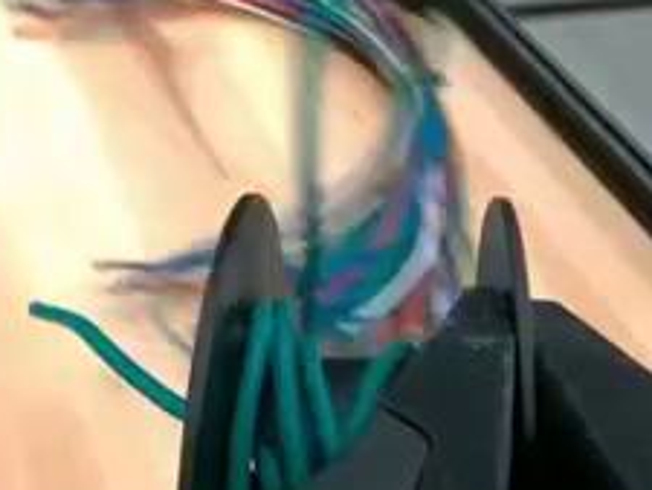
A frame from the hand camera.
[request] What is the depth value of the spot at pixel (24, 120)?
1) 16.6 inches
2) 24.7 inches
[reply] 1) 16.6 inches
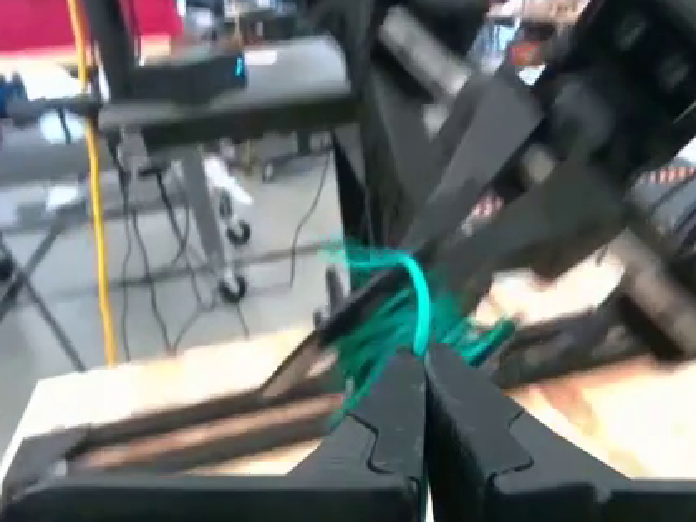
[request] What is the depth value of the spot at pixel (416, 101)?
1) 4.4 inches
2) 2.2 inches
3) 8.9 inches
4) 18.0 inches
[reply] 3) 8.9 inches
